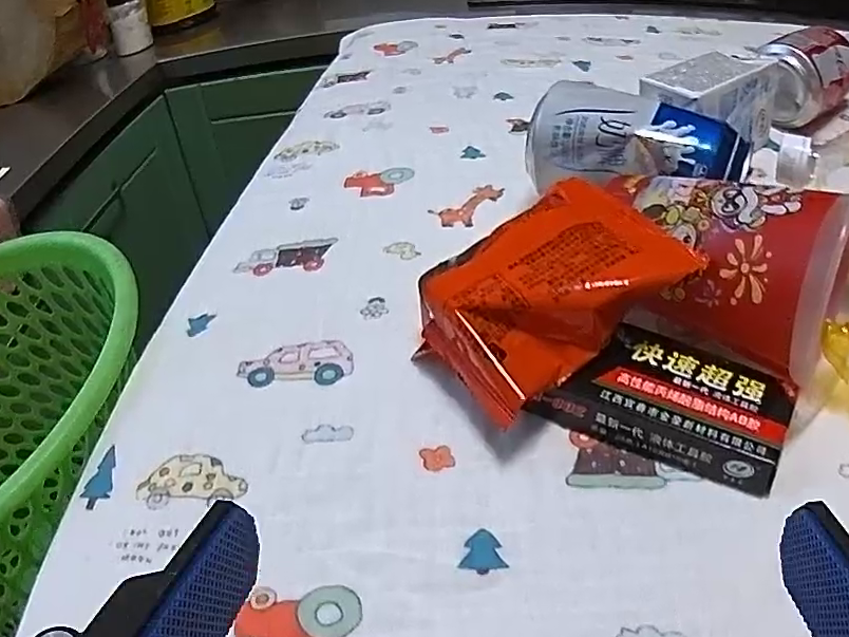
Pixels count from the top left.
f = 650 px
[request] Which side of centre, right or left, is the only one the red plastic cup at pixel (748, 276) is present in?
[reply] right
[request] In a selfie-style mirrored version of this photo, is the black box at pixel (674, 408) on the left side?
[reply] yes
